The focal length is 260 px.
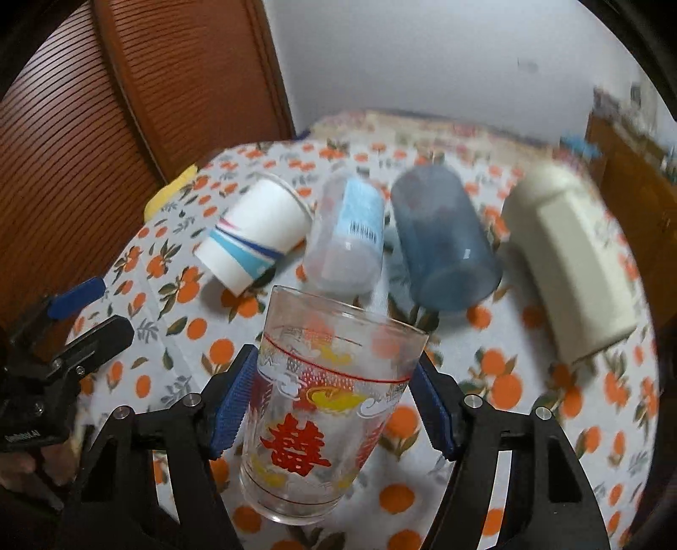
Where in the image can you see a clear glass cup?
(321, 401)

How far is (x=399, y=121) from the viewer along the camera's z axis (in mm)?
1073

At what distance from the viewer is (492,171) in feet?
0.908

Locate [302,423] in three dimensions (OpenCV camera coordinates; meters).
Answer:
(-0.009, 0.047, 0.076)

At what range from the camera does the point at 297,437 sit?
0.077 metres

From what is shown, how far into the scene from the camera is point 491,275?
0.137 metres

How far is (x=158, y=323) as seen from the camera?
0.208 metres

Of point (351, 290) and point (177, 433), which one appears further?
point (351, 290)

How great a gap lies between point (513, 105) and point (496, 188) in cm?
197.7

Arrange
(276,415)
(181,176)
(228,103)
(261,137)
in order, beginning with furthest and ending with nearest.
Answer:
(261,137), (228,103), (181,176), (276,415)

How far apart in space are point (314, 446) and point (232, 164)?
1.402 ft

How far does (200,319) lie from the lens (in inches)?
8.05

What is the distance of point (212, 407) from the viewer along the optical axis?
7.2 cm

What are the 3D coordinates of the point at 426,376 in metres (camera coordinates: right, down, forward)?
(0.035, 0.036, 0.088)

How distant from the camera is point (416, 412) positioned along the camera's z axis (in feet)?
0.458

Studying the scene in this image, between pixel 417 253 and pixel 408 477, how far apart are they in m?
0.138

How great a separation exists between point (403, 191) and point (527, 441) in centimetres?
17.8
